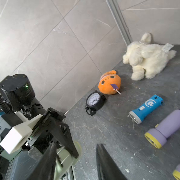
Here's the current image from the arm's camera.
Could you estimate how far the blue flashlight at (145, 108) is from the fingertips of the gripper, in mm? 359mm.
What is the remaining forward travel for the fingers to reach the orange plush fish at (109, 83), in mm? 398mm.
How far apart sideways are the gripper tips and the orange plush fish at (109, 83), and in what direction, in mm? 157mm right.
